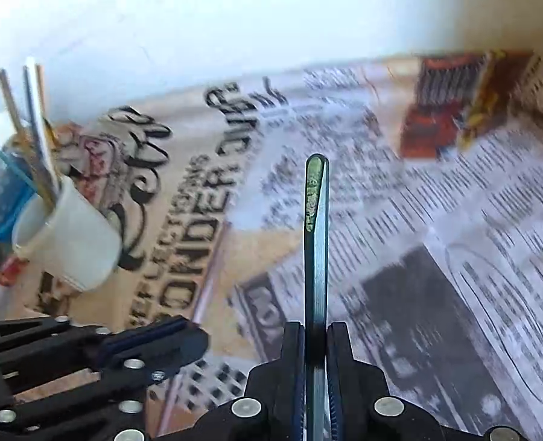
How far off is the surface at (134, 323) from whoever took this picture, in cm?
31.2
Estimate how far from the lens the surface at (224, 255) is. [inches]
12.4
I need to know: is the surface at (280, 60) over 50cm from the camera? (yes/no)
no
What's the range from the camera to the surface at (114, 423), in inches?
4.2
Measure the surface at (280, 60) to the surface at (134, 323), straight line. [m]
0.295
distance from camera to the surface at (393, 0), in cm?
28.0
